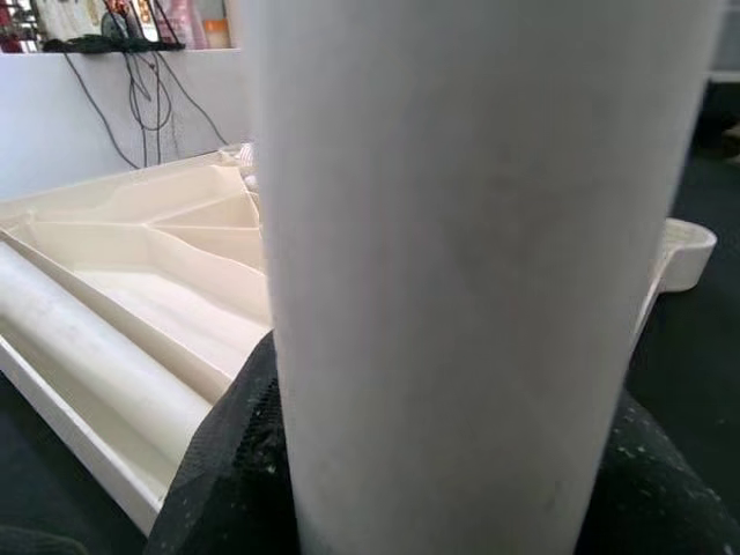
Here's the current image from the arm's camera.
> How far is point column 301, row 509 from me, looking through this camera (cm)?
about 6.0cm
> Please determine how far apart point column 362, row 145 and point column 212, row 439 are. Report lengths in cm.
about 4.3cm
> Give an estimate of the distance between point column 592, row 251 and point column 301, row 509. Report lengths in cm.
about 4.7cm
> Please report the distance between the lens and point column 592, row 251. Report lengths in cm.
about 4.8cm
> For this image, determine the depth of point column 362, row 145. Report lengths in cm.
about 4.5cm
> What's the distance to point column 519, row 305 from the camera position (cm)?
about 4.9cm
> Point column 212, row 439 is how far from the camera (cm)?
about 6.2cm
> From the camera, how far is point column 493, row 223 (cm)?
about 4.5cm
